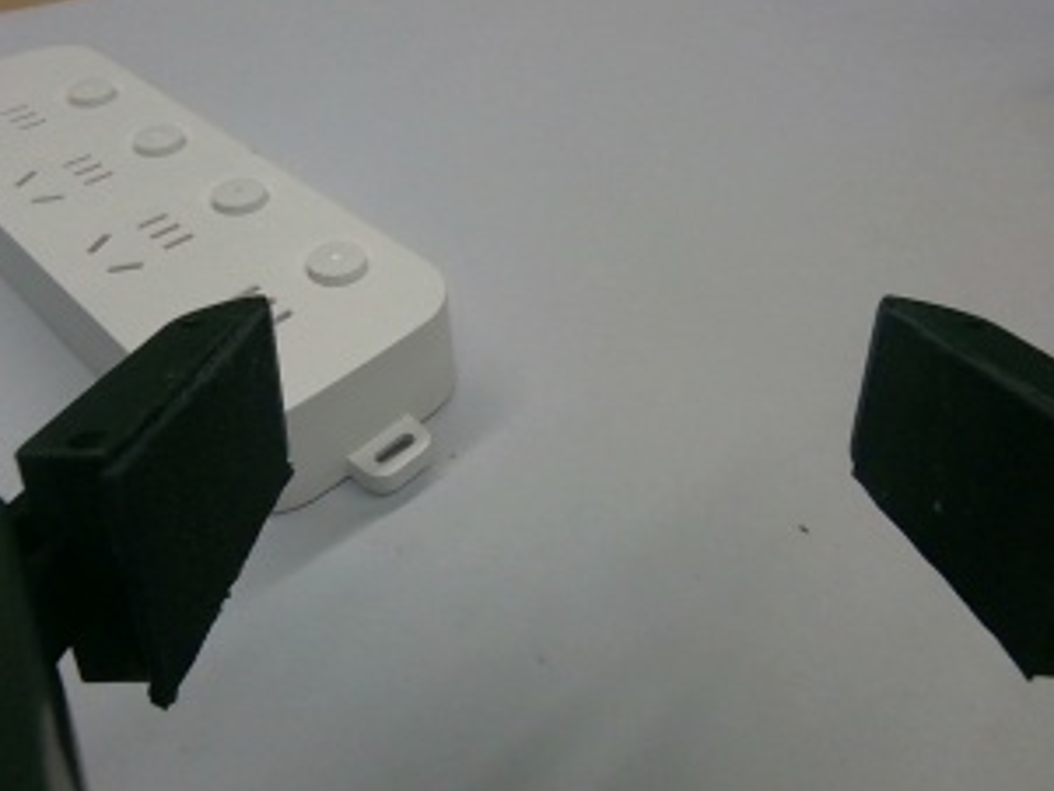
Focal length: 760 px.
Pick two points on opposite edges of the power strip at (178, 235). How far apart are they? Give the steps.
Actual span: about 7.5 cm
Opposite edges: (81, 363), (244, 149)
Apparent span = sqrt((244 - 81)^2 + (363 - 149)^2) = 269 px
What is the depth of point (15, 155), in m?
0.216
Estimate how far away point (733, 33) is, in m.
0.379
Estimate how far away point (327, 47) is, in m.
0.351
